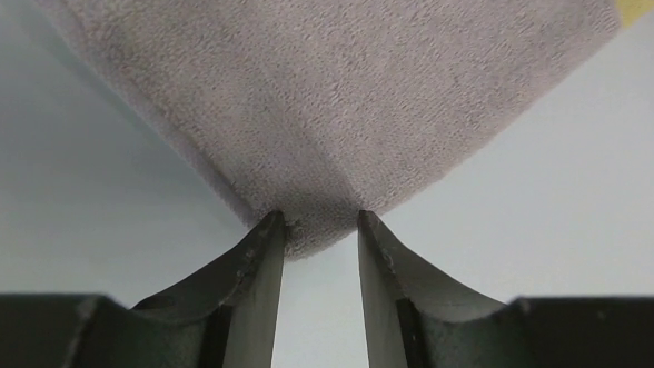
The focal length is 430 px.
(1) please estimate depth for the towel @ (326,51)
Solution: Approximately 141 millimetres.
(2) Which direction and how far sideways to align the fingertips with the towel?
Solution: Right by 4 millimetres.
